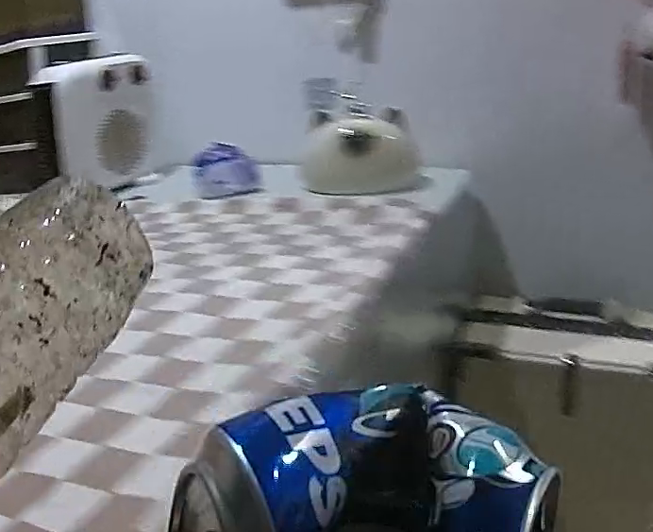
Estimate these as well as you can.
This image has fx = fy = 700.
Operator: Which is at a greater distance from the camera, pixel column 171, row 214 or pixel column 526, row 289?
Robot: Pixel column 526, row 289
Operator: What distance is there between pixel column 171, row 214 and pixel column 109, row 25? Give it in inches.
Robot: 22.7 inches
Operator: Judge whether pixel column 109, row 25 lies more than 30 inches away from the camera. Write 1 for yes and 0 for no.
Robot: 1
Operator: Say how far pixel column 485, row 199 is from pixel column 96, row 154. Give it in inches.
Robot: 25.1 inches
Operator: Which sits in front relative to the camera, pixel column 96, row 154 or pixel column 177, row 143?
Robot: Pixel column 96, row 154
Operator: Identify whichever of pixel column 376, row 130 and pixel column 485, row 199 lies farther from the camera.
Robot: Pixel column 485, row 199
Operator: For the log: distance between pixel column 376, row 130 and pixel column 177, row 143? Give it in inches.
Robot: 19.7 inches
